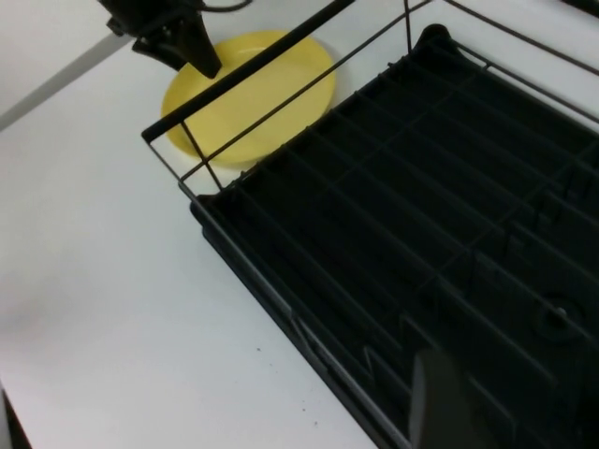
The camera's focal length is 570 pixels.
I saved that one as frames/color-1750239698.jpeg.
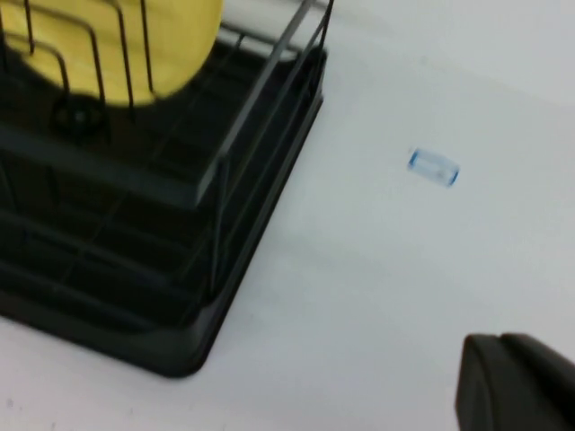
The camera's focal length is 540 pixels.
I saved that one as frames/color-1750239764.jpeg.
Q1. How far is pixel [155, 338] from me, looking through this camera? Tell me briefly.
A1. Pixel [155, 338] appears at a camera distance of 27.4 cm.

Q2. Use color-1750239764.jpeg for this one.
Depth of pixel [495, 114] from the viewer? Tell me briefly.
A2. The depth of pixel [495, 114] is 50.7 cm.

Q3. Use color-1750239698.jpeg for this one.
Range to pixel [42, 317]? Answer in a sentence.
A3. Seen from the camera, pixel [42, 317] lies at a depth of 52.3 cm.

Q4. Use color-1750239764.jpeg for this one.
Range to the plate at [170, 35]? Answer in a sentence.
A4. The distance between the lens and the plate at [170, 35] is 34.1 cm.

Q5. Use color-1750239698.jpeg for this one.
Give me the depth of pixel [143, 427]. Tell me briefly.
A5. The distance between the lens and pixel [143, 427] is 44.3 cm.

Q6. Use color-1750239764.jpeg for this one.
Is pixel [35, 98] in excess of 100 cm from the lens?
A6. No.

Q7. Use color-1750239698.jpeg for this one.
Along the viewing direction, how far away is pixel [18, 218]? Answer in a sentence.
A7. The distance from the camera to pixel [18, 218] comes out to 59.6 cm.

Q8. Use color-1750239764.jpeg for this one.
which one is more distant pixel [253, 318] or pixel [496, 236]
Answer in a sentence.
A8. Between pixel [253, 318] and pixel [496, 236], the more distant from the lens is pixel [496, 236].

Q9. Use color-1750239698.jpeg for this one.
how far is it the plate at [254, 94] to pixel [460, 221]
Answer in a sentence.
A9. The distance from the plate at [254, 94] to pixel [460, 221] is 26.4 cm.

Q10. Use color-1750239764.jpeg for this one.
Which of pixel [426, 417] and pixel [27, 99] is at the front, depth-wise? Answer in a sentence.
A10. Between pixel [426, 417] and pixel [27, 99], the lens is nearest to pixel [426, 417].

